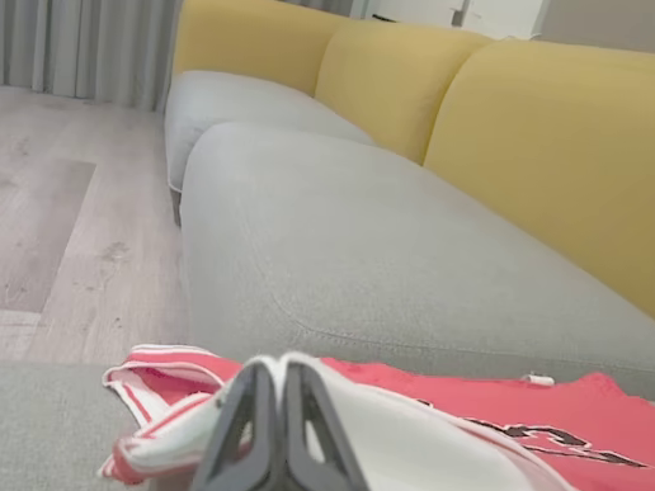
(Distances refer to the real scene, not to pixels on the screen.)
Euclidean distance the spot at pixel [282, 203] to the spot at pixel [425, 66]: 102.7 centimetres
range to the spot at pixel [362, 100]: 216.4 centimetres
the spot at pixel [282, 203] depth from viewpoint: 89.4 centimetres
